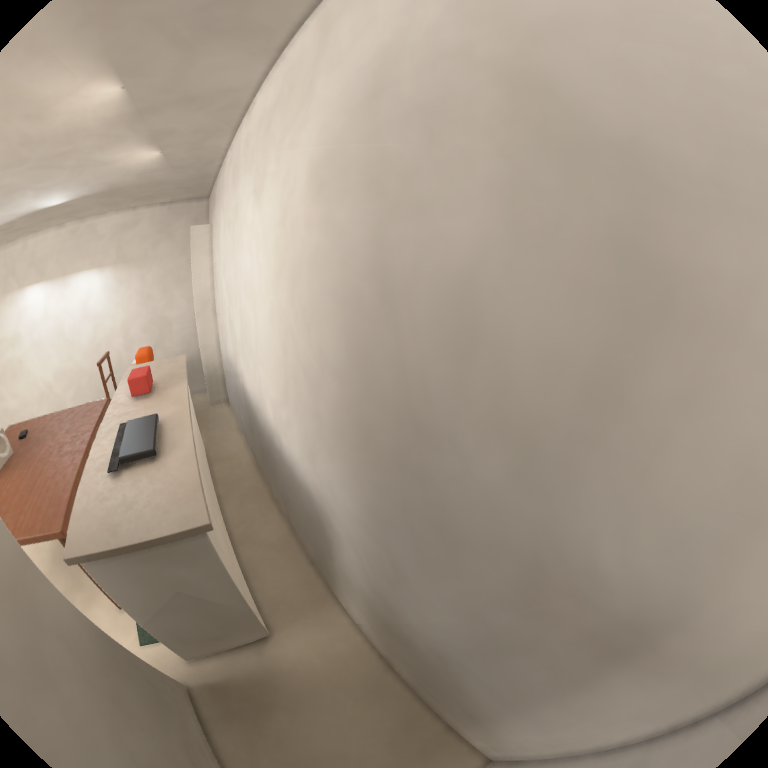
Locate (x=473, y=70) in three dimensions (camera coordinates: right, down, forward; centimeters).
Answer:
(11.6, -40.6, 23.4)

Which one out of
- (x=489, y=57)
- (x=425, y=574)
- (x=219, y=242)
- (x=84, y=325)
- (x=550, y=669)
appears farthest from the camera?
(x=84, y=325)

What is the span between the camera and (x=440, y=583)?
0.541m

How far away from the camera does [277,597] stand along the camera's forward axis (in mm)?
1328

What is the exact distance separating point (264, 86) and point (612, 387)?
169.2cm

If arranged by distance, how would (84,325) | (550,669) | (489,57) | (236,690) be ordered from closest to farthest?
(489,57), (550,669), (236,690), (84,325)

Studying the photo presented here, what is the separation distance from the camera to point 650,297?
0.188m

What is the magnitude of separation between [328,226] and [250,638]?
68.02 inches

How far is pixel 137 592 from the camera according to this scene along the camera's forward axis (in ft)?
2.087

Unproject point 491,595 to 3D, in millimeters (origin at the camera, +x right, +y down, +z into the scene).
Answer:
(187, 368, 421)

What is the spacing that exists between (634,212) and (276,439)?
155.9 cm

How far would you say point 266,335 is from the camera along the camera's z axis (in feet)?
3.960

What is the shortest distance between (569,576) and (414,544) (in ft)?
1.176

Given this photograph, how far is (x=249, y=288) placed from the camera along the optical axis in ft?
4.448

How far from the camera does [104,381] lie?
1935 millimetres

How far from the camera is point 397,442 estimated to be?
56.2 centimetres

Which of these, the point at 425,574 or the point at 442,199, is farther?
the point at 425,574

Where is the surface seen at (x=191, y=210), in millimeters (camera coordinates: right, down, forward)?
(-2373, -2139, 2826)

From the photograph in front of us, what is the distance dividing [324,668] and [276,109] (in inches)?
93.11

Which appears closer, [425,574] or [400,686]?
[425,574]

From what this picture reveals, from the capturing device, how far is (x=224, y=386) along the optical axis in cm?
341.2

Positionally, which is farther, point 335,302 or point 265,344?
point 265,344

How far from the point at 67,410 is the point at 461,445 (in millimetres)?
2958
